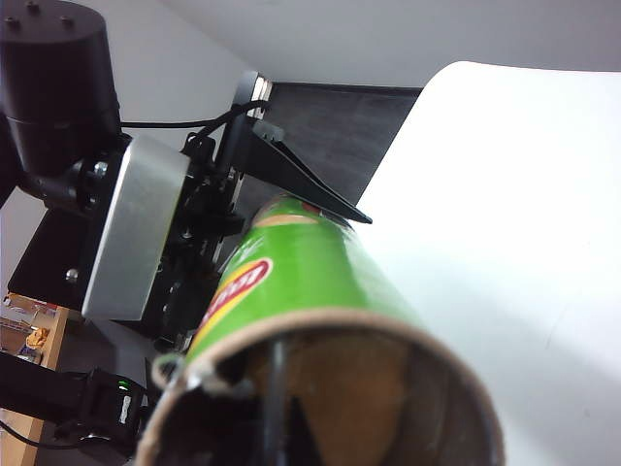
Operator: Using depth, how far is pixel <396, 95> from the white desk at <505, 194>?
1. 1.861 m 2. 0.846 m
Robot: 1. 1.861 m
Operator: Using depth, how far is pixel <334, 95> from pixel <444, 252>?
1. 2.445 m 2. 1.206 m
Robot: 1. 2.445 m
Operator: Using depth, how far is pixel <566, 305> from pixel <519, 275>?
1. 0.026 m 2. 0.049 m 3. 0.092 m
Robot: 2. 0.049 m
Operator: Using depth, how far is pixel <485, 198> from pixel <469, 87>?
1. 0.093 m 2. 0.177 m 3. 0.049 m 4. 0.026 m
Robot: 2. 0.177 m
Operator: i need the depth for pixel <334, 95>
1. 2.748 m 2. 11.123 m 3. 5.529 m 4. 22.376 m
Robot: 1. 2.748 m
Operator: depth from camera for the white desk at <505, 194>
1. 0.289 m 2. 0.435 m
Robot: 2. 0.435 m
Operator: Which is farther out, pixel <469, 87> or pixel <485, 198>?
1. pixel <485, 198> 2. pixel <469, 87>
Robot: 2. pixel <469, 87>
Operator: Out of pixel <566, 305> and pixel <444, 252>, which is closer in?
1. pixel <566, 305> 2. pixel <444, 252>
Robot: 1. pixel <566, 305>
